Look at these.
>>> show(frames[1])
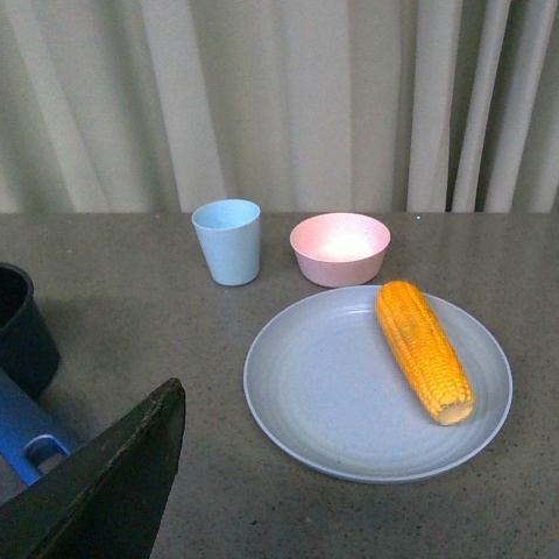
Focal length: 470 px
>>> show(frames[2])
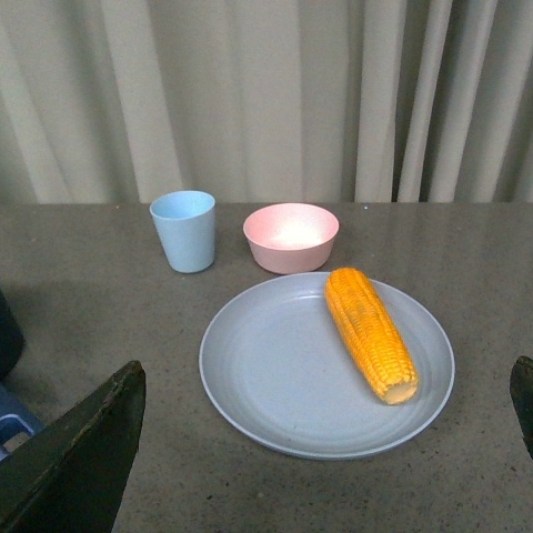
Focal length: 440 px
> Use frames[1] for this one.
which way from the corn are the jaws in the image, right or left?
left
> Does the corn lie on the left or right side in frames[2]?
right
